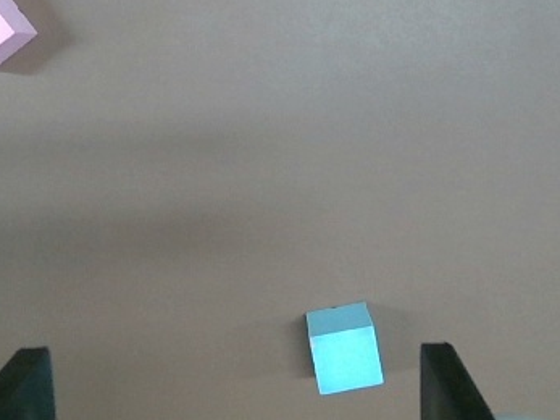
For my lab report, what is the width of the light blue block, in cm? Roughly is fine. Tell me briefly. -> 6 cm, roughly.
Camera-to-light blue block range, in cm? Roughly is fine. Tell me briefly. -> Close to 58 cm.
